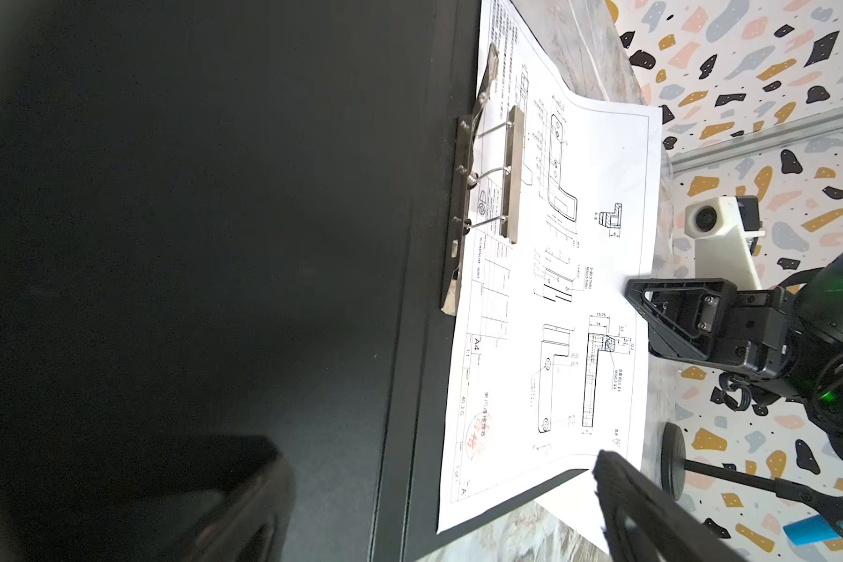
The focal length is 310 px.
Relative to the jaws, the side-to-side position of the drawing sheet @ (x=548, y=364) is 7.9 centimeters to the right.
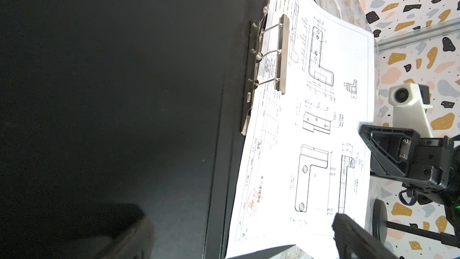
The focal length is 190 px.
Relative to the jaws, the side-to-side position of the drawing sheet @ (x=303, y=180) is 7.2 centimeters to the right.
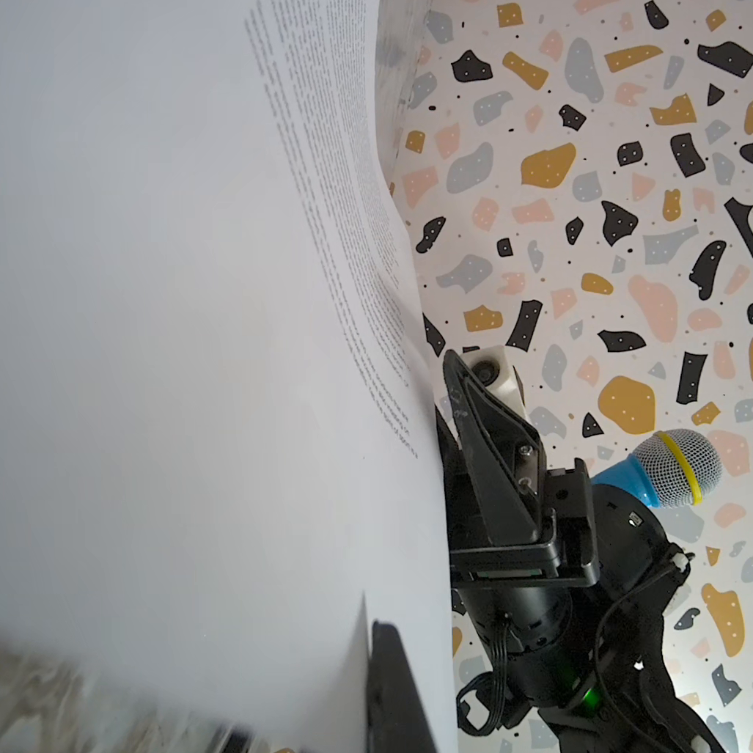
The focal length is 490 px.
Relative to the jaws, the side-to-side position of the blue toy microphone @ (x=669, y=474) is 20.6 centimeters to the right.
